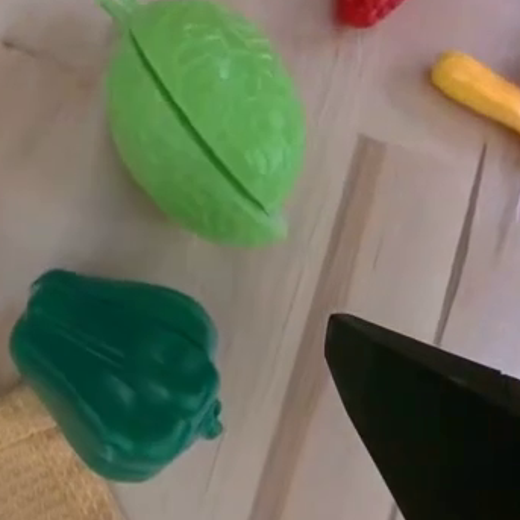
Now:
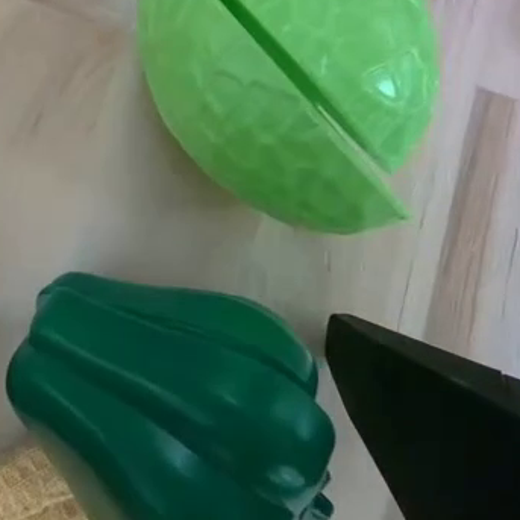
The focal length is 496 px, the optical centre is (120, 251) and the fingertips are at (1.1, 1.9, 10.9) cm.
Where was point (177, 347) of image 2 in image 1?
[126, 322]
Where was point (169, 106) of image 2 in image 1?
[126, 152]
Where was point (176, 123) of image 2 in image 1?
[131, 164]
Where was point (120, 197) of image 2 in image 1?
[89, 210]
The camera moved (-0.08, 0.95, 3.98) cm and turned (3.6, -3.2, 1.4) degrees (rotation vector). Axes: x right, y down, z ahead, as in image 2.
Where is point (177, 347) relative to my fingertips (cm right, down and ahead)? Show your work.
In image 1: (126, 322)
Lens distortion: small
Corrected for the turn = (126, 322) rotated by (-3.6, 3.2, -1.4) degrees = (156, 354)
Parallax in x = 156 − 177 = -21 px
Pixels from centre = 156 − 120 = 36 px
Depth = (focal length × move right − pixels from centre × move ahead) ÷ parallax = (496 × (-0.08) − 36 × 3.98) ÷ (-21) = (-39.68 − 143.28) ÷ (-21) = -182.96 ÷ (-21) = 8.7 cm
Right of the camera = (x − centre x) × depth ÷ focal length = (177 − 120) × 8.7 ÷ 496 = 1.0 cm
Down from the camera = (y − centre y) × depth ÷ focal length = (347 − 251) × 8.7 ÷ 496 = 1.7 cm
Offset = (right, down, depth) − fingertips = (1.0, 1.7, 8.7) − (1.1, 1.9, 10.9) = (-0.1, -0.2, -2.2) cm
If I closed now, would that point be between the fingertips? yes
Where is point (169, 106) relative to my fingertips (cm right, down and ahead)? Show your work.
In image 1: (126, 152)
Lens distortion: small
Corrected for the turn = (126, 152) rotated by (-3.6, 3.2, -1.4) degrees = (152, 183)
Parallax in y = 183 − 106 = 77 px
Pixels from centre = 183 − 251 = -68 px
Depth = (focal length × move down − pixels from centre × move ahead) ÷ parallax = (496 × 0.95 − (-68) × 3.98) ÷ 77 = (471.2 − (-270.64)) ÷ 77 = 741.84 ÷ 77 = 9.6 cm
Right of the camera = (x − centre x) × depth ÷ focal length = (169 − 120) × 9.6 ÷ 496 = 0.9 cm
Down from the camera = (y − centre y) × depth ÷ focal length = (106 − 251) × 9.6 ÷ 496 = -2.8 cm
Offset = (right, down, depth) − fingertips = (0.9, -2.8, 9.6) − (1.1, 1.9, 10.9) = (-0.2, -4.7, -1.3) cm
If I closed now, would that point be between the fingertips? no
